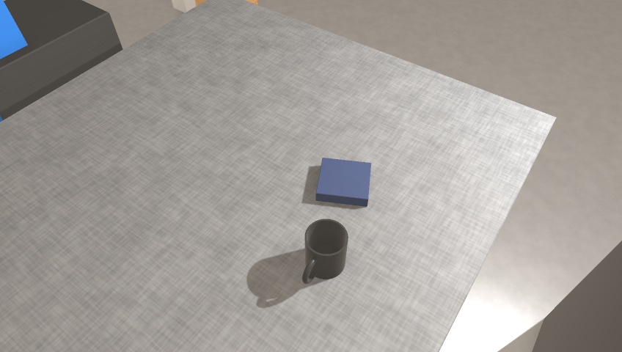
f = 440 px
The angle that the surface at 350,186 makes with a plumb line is 90 deg.
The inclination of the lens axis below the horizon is 50 deg.
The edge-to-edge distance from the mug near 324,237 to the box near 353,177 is 9.4 cm.
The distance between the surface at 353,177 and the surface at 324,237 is 15.2 cm.
